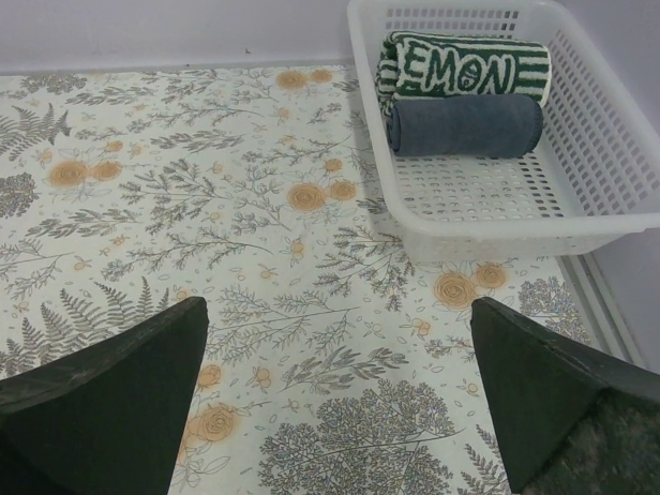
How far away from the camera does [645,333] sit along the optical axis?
43.7cm

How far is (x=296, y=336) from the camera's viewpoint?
407 mm

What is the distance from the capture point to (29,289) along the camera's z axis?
1.406 ft

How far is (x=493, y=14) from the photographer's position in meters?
0.553

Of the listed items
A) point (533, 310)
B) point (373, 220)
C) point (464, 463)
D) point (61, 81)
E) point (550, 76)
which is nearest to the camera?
point (464, 463)

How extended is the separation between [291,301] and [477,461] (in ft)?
0.661

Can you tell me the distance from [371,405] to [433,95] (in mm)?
335

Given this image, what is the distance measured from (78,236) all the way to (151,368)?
1.356 feet

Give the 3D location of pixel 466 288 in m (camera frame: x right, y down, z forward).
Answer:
(0.130, 0.039, 0.437)

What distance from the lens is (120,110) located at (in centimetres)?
57.0

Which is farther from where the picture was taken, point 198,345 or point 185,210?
point 185,210

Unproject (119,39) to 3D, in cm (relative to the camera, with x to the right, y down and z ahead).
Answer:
(-27.4, -27.2, 61.0)

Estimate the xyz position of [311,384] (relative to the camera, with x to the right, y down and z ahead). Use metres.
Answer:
(-0.015, 0.113, 0.383)

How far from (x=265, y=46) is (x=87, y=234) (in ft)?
1.142

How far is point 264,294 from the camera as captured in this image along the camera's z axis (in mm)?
431

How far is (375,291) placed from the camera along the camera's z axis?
43.4 centimetres

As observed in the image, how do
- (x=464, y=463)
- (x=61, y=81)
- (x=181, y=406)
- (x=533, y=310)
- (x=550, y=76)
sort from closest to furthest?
(x=181, y=406)
(x=464, y=463)
(x=533, y=310)
(x=550, y=76)
(x=61, y=81)

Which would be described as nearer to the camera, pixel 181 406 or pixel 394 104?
pixel 181 406

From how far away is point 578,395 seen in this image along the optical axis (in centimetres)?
8.1

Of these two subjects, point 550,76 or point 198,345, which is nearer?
point 198,345

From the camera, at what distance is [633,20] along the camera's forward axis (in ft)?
1.452

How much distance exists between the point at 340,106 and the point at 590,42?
11.36 inches

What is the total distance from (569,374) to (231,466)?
32.0 cm
